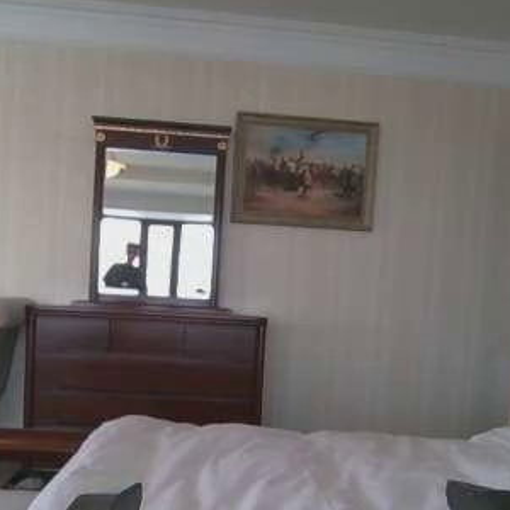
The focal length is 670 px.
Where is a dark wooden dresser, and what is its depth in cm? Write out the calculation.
Location: (104, 362)
Opposite edges: (25, 364), (263, 375)
Apparent span = √((263 - 25)² + (375 - 364)²) = 238 px
Physical span ≈ 115.0 cm
Distance from the camera = focal length × physical span / apparent span = 670 × 115.0 / 238 = 323.7 cm
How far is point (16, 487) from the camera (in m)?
3.16
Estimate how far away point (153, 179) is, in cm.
366.0
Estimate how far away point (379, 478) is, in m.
1.35
